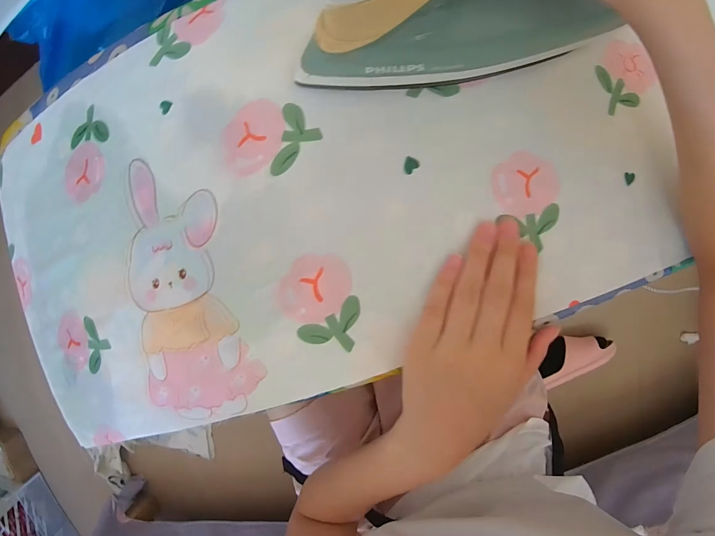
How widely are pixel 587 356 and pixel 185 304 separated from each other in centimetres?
72.1

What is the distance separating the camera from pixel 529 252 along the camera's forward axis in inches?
8.61

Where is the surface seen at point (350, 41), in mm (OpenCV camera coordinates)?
(-8, -115, 170)

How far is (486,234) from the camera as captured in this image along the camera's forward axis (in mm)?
222

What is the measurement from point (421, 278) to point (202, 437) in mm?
810

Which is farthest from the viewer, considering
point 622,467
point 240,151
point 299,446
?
point 622,467

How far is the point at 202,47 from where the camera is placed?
214 millimetres

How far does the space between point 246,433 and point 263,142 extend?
2.523 feet

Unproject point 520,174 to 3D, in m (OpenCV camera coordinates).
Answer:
(0.101, -0.060, 0.219)

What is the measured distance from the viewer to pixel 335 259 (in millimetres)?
232

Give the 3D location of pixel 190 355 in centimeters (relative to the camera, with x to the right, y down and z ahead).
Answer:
(-11.7, 5.9, 23.9)

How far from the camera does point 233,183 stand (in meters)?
0.227

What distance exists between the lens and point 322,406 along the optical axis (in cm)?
41.7

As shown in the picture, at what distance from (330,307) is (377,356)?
43 mm

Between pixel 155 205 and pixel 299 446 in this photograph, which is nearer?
pixel 155 205

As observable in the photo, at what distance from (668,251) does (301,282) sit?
263mm

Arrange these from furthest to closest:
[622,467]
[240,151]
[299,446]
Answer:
1. [622,467]
2. [299,446]
3. [240,151]

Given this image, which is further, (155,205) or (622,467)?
(622,467)

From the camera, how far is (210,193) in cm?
22.8

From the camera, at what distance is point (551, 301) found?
0.748 feet

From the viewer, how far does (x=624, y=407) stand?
0.858 meters

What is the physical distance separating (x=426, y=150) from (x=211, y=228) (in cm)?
14.3
